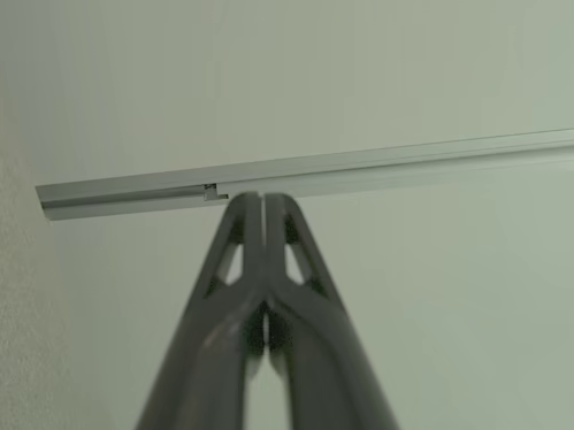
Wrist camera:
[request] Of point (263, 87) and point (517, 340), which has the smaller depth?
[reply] Point (263, 87).
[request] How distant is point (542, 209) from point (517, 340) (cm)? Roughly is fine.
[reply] Approximately 29 centimeters.
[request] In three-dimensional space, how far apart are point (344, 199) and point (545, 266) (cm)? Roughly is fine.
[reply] Approximately 38 centimeters.
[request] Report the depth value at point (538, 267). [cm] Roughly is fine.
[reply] Approximately 96 centimeters.
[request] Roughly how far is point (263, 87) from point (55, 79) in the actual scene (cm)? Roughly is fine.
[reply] Approximately 26 centimeters.
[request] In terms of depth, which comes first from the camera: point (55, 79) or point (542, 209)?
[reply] Point (55, 79).
